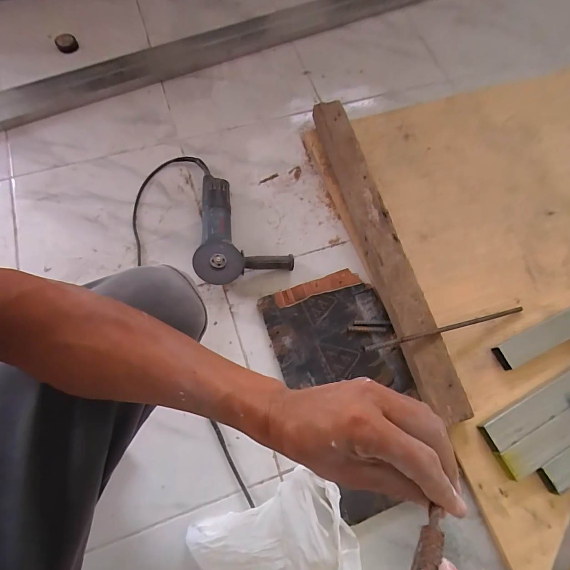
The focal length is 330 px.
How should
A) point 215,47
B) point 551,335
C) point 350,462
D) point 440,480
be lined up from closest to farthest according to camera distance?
point 440,480
point 350,462
point 551,335
point 215,47

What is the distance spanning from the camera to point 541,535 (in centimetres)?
56.8

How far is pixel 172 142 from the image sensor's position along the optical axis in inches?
33.45

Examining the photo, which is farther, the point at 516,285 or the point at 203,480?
the point at 516,285

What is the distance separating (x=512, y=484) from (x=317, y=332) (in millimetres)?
438

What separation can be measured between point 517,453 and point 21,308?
2.489ft

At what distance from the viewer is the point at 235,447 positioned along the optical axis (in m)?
0.608

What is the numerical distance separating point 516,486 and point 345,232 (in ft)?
1.924

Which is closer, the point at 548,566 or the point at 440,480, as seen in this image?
the point at 440,480

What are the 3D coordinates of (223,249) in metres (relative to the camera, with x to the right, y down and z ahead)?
(-0.120, -0.068, 0.636)

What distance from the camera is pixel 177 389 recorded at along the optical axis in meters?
0.258

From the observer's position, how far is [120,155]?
804 mm

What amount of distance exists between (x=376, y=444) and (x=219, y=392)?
0.121 metres

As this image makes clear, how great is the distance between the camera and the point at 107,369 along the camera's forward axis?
25.8 cm

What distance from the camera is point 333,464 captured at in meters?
0.228

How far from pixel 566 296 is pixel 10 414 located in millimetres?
966

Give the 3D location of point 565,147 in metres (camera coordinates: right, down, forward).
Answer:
(0.738, -0.361, 0.861)

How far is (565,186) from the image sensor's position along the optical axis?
0.827m

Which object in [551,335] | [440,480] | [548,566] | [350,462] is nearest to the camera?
[440,480]

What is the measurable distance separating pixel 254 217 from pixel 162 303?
484 millimetres

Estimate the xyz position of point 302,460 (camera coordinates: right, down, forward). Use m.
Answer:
(0.013, 0.129, 0.242)

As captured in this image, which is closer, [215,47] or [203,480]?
[203,480]

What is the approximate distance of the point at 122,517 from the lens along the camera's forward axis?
55.9cm
